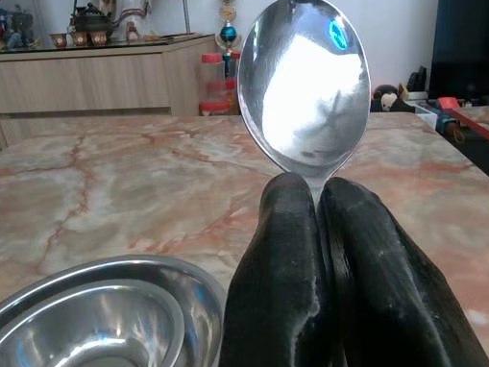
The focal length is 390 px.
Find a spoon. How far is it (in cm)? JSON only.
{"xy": [304, 83], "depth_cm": 12.0}
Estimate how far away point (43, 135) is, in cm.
82.0
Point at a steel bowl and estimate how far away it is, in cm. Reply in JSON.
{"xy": [85, 332], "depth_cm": 25.0}
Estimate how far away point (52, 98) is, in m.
1.045
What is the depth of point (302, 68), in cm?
12.0
